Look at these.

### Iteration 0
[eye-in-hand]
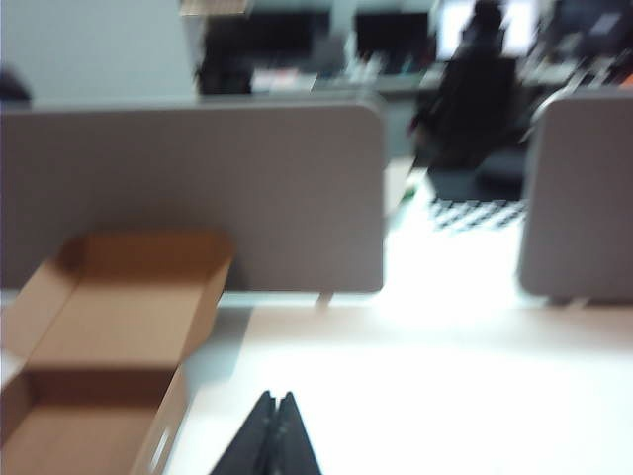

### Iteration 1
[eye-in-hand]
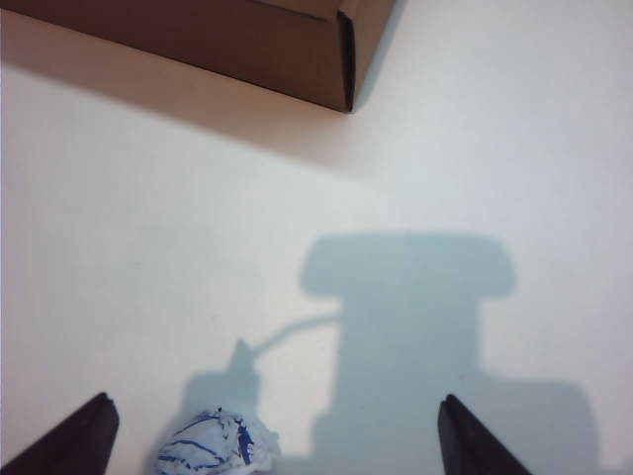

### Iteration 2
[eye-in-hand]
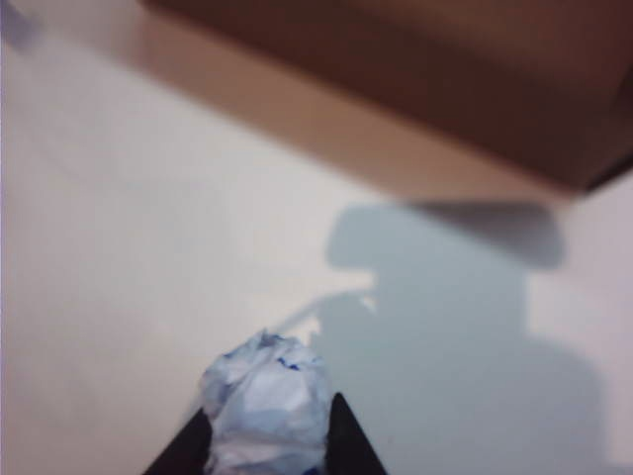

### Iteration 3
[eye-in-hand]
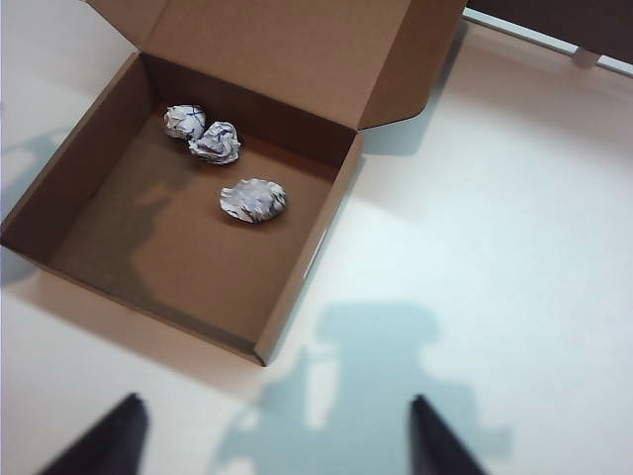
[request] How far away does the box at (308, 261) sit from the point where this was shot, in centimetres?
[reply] 31.6 centimeters from the camera.
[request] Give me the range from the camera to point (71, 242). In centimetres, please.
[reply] Close to 37.3 centimeters.
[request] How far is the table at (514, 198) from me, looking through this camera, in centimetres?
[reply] The depth is 40.2 centimeters.
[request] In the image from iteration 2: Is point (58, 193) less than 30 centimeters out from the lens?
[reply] Yes.
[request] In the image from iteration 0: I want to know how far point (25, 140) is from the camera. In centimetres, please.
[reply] I'd estimate 64.1 centimeters.
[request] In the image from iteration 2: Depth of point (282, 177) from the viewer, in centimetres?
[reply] 18.5 centimeters.
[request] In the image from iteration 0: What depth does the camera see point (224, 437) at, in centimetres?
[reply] 52.0 centimeters or so.
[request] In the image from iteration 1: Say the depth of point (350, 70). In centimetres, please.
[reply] 17.4 centimeters, roughly.
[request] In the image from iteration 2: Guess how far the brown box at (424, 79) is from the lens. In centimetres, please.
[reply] I'd say 13.7 centimeters.
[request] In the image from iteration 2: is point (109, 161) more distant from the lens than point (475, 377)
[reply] Yes.
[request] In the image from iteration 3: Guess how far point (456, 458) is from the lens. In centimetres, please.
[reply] Its depth is about 7.9 centimeters.
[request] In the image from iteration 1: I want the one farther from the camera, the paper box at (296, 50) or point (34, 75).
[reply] Farther: point (34, 75)
